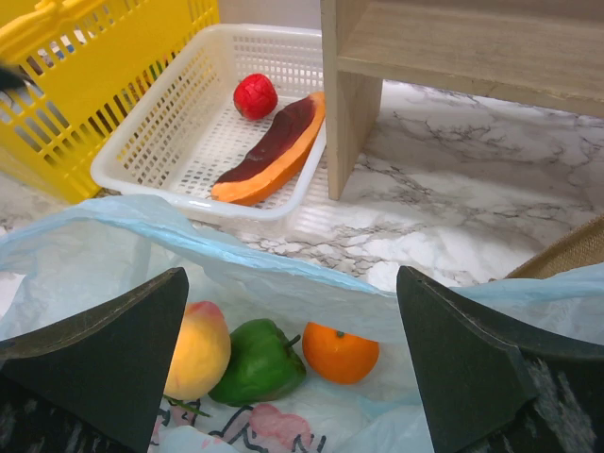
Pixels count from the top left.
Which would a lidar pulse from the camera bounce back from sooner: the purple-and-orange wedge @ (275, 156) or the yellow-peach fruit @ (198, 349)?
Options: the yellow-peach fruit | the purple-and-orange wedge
the yellow-peach fruit
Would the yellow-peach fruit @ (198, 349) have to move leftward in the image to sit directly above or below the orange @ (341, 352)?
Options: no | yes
no
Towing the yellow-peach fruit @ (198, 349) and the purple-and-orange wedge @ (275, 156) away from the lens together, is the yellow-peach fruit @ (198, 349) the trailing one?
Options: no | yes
yes
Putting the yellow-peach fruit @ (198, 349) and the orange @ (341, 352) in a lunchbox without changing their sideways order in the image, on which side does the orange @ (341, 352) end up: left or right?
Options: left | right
right
